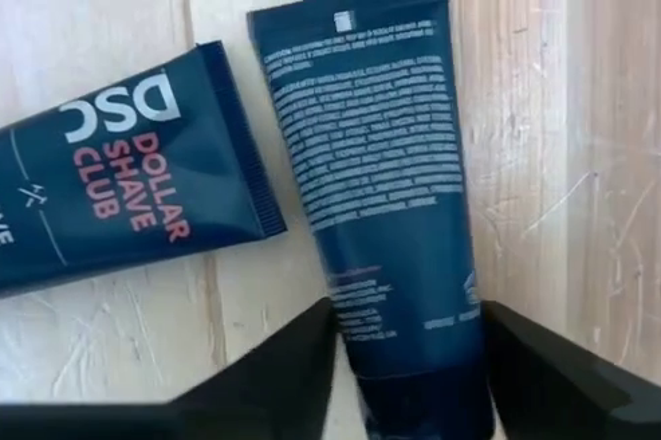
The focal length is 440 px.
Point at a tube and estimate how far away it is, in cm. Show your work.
Position in the image: (118, 183)
Edge pixels: (56, 107), (112, 268)
Size in pixels = sqrt((112 - 56)^2 + (268 - 107)^2) = 170 px
Physical size: about 3.5 cm
Distance from the camera = focal length * physical size / size in pixels = 440 * 3.5 / 170 = 9.1 cm
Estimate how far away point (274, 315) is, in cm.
11.1
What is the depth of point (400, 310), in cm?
8.1
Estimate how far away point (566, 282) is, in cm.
10.9
